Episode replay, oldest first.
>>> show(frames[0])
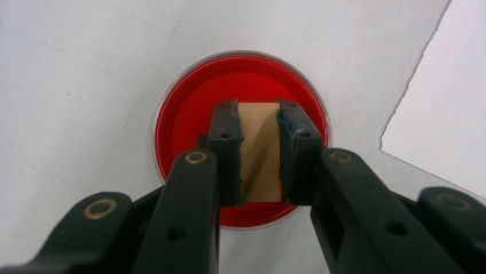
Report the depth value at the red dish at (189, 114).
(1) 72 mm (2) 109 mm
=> (2) 109 mm
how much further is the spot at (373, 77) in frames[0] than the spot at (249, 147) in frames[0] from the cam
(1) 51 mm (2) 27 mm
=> (2) 27 mm
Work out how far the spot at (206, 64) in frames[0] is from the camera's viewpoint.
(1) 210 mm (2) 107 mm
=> (2) 107 mm
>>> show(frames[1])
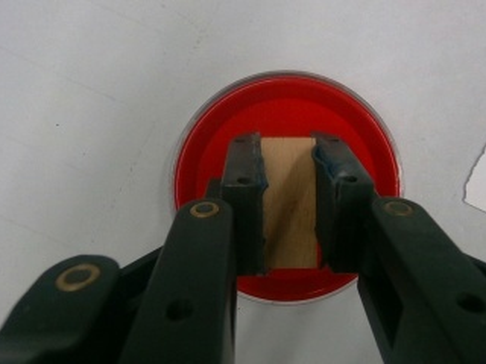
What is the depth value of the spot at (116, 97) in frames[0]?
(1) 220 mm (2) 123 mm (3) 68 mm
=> (2) 123 mm
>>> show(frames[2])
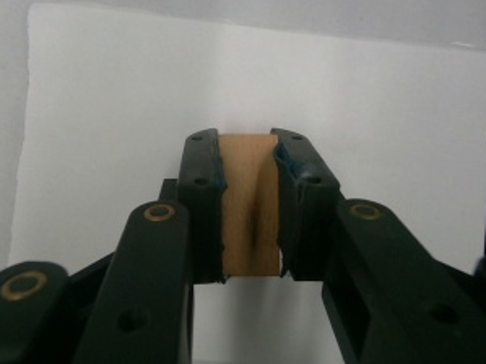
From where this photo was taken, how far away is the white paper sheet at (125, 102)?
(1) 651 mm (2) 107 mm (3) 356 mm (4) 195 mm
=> (2) 107 mm
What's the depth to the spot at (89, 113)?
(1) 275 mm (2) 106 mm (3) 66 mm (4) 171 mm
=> (2) 106 mm
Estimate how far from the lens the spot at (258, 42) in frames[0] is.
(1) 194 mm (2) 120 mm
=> (2) 120 mm
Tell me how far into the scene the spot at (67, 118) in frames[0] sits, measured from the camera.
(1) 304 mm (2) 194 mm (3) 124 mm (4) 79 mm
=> (3) 124 mm
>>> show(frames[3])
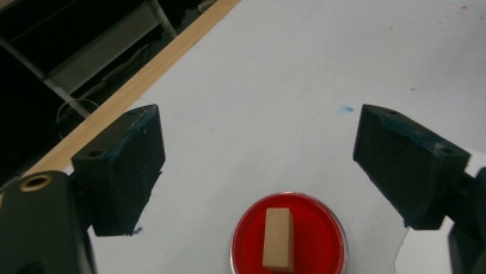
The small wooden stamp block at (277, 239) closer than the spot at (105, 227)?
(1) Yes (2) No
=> (2) No
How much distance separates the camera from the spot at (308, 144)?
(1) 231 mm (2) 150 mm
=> (1) 231 mm
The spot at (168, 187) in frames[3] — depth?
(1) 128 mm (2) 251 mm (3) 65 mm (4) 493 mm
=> (2) 251 mm
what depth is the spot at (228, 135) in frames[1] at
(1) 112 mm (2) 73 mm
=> (1) 112 mm
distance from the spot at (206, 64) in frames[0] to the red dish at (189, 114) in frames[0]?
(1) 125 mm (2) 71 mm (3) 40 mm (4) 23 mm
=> (4) 23 mm
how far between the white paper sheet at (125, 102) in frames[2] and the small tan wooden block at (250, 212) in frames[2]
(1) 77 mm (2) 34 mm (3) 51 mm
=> (3) 51 mm
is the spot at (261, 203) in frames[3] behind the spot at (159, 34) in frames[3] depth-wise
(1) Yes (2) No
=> (2) No
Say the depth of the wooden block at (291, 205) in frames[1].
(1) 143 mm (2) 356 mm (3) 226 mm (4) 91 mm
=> (4) 91 mm
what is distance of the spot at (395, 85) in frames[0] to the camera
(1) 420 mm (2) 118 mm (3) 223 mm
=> (2) 118 mm
